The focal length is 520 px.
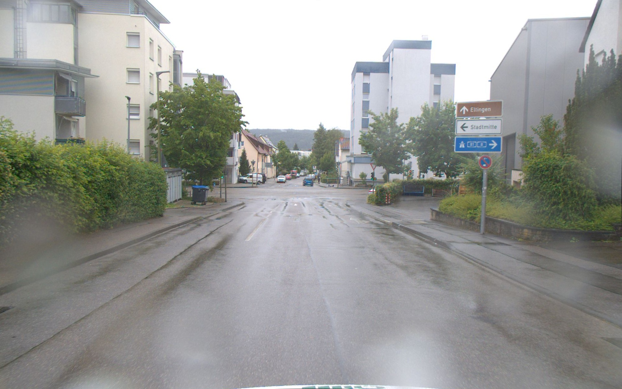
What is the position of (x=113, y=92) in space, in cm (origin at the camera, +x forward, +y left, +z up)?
(4196, 1626, 756)

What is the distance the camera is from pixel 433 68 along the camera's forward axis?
16.9 m

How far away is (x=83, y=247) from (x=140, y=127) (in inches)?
1265

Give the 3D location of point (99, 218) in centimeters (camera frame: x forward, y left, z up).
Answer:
(1554, 643, -76)

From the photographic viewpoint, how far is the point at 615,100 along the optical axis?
15409mm

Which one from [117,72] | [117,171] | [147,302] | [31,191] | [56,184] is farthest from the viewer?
[117,72]

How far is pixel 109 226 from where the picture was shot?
1665cm

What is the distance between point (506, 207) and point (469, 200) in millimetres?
2977

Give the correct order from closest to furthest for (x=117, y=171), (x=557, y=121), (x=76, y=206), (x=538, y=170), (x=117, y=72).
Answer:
(x=76, y=206) → (x=538, y=170) → (x=117, y=171) → (x=557, y=121) → (x=117, y=72)

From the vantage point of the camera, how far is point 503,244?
1372cm

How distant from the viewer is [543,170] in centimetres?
1468

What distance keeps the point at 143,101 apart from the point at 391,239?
30915mm

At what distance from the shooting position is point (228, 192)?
155 ft

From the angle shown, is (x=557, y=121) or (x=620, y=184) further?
(x=557, y=121)

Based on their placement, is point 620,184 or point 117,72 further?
point 117,72

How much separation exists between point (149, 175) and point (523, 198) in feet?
45.9

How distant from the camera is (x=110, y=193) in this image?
54.4 feet

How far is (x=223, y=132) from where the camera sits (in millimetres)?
41870

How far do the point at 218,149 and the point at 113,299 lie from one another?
36.0 metres

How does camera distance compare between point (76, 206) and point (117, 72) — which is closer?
point (76, 206)

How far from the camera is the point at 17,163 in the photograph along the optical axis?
1142 cm

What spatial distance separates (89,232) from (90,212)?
0.83m

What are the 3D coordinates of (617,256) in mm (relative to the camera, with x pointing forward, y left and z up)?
(11466, -6618, -1362)
